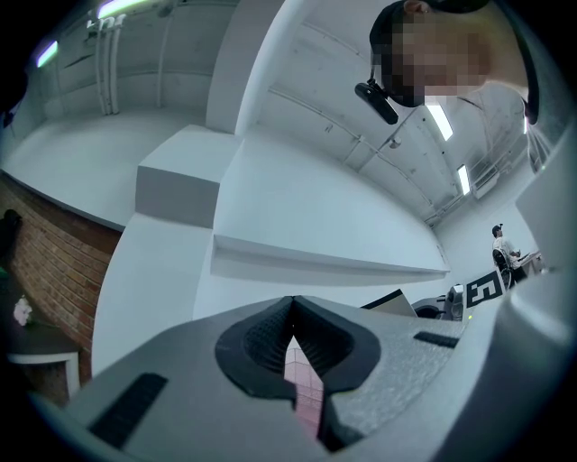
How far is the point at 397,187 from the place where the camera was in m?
2.233

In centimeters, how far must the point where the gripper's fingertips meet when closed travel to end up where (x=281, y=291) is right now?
67.3

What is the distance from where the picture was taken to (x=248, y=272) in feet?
2.282

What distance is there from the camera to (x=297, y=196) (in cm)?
96.8

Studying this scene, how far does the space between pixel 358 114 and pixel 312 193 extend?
5.315 ft

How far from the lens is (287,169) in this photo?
112.6cm

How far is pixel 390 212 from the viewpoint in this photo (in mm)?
1755

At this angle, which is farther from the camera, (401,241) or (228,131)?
(401,241)

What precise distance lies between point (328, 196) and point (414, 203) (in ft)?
9.754

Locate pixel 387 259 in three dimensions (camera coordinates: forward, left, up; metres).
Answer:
(1.054, -0.872, -0.272)

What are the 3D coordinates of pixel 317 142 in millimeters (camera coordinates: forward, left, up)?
(1697, -391, 1218)

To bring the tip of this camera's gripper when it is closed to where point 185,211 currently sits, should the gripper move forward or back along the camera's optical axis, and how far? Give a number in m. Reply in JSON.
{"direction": "forward", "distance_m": 0.385}

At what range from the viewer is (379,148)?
1.667m

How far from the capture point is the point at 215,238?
598mm

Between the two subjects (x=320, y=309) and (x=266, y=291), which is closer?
(x=320, y=309)

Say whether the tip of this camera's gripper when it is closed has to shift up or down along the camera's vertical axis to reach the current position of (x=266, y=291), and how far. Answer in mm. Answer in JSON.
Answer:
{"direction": "down", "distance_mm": 277}

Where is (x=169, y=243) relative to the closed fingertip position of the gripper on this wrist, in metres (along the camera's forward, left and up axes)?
(0.331, 0.488, -0.003)

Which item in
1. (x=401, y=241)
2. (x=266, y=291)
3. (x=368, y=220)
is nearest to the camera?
(x=266, y=291)

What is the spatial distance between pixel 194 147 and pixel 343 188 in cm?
138.4

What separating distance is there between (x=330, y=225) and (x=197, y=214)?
0.810m

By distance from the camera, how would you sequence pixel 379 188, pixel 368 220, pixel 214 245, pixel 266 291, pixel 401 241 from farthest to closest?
pixel 379 188
pixel 401 241
pixel 368 220
pixel 266 291
pixel 214 245

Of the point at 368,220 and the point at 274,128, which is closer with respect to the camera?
the point at 368,220

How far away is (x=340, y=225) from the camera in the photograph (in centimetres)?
100.4

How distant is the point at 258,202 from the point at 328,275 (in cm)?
67.0

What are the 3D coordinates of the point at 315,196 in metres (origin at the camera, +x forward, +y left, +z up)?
(1.069, -0.204, 0.265)

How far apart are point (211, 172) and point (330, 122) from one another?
171.1 centimetres

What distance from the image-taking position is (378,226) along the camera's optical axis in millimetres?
1301
